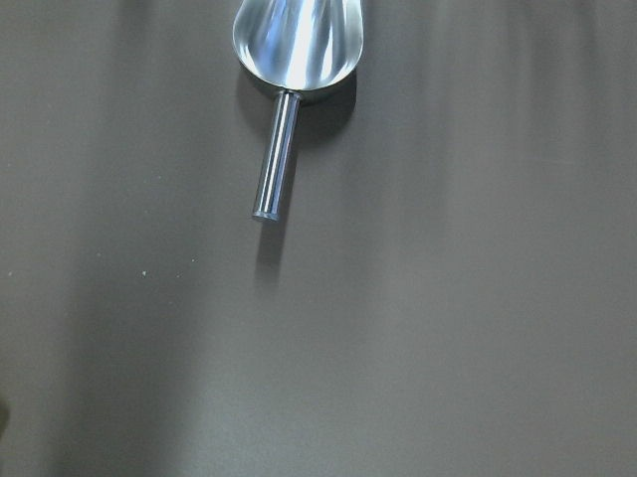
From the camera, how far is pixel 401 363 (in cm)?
35.8

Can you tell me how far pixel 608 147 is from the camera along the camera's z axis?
0.39 metres

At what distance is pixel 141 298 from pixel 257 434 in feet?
0.44

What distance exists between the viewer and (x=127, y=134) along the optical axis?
358 millimetres

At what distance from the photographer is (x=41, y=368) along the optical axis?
0.34 meters

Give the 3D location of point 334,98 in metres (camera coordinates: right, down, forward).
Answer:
(0.012, -0.113, 0.376)

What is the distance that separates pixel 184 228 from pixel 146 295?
58 millimetres

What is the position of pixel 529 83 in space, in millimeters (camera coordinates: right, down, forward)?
(178, -130, 391)

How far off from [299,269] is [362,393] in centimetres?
10.6

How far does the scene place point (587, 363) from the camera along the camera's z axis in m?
0.37

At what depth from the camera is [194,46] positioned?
14.58 inches

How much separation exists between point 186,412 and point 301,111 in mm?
249

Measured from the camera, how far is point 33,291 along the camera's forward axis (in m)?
0.34

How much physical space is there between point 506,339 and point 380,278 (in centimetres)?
11.1

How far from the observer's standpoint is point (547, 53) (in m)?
0.40

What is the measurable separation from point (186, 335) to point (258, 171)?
13.7 centimetres

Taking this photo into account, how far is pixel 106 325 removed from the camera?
0.34 meters

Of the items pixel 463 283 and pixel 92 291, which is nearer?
pixel 92 291

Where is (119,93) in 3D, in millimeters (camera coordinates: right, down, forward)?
(-157, -113, 361)

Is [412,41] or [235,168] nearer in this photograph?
[235,168]
